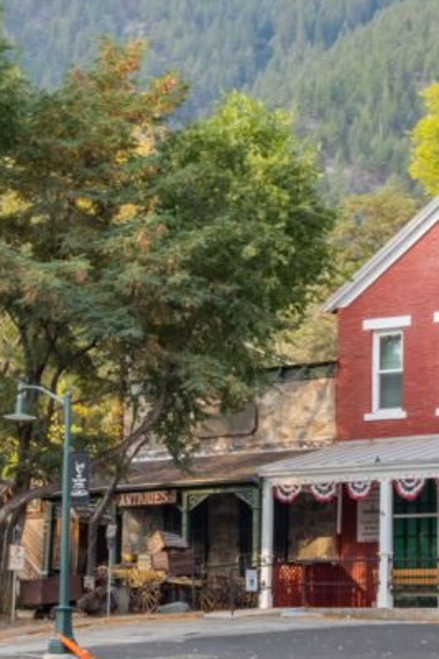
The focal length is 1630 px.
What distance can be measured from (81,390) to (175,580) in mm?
4966

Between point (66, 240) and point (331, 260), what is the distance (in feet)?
55.7

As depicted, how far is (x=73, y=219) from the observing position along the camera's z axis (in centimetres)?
3479

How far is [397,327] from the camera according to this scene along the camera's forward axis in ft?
125

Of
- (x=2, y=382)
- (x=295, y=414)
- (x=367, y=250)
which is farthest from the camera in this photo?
(x=367, y=250)

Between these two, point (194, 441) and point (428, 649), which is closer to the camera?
point (428, 649)

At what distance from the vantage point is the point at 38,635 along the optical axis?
1241 inches

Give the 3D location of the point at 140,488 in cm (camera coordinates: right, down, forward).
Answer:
(-194, 391, 3999)

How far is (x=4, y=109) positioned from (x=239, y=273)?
5967mm

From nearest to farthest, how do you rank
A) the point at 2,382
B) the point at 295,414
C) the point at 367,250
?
the point at 2,382, the point at 295,414, the point at 367,250

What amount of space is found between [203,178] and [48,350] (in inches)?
196

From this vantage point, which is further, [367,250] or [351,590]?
[367,250]

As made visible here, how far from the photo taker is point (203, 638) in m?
29.5

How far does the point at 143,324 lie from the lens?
3363 centimetres

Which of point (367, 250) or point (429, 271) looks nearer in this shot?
point (429, 271)

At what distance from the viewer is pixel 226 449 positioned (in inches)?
1628

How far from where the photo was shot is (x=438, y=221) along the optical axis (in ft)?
123

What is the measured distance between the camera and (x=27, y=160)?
34.6m

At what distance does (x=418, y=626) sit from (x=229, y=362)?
7.37 meters

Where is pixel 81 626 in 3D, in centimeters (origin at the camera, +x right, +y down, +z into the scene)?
(-275, 592, 3244)

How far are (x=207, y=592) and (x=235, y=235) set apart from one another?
892 centimetres

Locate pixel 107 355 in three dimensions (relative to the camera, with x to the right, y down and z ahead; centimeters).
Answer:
(-236, 56, 3440)

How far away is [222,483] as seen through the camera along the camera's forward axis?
38070 millimetres
